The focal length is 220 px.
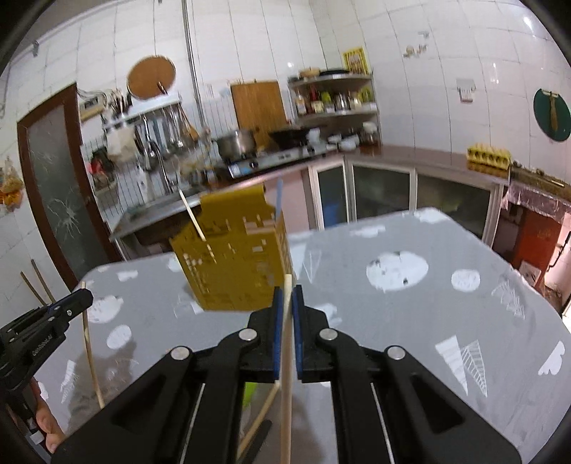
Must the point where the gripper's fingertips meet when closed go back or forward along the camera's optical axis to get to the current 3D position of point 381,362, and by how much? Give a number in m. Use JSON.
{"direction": "back", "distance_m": 0.063}

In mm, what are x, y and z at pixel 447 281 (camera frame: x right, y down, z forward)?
(256, 74, 275)

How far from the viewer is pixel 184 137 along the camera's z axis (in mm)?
1299

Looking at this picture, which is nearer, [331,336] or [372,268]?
[331,336]

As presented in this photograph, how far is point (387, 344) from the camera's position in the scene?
8.61 inches

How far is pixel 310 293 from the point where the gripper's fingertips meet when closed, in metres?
0.209

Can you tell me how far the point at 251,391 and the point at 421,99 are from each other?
1.882m

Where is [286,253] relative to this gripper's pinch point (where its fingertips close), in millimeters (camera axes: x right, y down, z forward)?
(-1, -9, 177)

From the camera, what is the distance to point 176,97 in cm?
116.5

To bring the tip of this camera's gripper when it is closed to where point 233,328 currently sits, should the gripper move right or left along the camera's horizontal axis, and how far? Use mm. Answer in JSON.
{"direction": "left", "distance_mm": 76}

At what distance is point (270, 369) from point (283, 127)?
151.7 centimetres

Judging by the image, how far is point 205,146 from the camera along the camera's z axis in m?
1.405

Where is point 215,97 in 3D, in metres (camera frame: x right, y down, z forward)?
(-0.531, -1.031, 1.361)

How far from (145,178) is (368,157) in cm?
147.2

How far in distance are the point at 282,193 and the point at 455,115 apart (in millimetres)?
1383

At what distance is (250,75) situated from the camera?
143.4 centimetres

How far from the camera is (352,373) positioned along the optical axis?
0.057m

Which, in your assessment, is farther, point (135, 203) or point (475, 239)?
point (135, 203)

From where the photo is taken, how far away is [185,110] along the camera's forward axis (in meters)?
1.278

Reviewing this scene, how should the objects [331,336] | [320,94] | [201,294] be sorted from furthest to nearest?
1. [320,94]
2. [201,294]
3. [331,336]

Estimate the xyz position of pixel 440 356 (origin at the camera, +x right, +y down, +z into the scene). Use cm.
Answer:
(17.9, 14.1, 17.8)

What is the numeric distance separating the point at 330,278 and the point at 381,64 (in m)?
1.900

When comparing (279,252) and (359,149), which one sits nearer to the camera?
(279,252)

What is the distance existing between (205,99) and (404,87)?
5.060 ft

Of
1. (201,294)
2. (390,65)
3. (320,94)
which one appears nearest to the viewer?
(201,294)

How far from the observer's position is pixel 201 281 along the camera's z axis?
301mm

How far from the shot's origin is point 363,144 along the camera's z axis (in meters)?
1.730
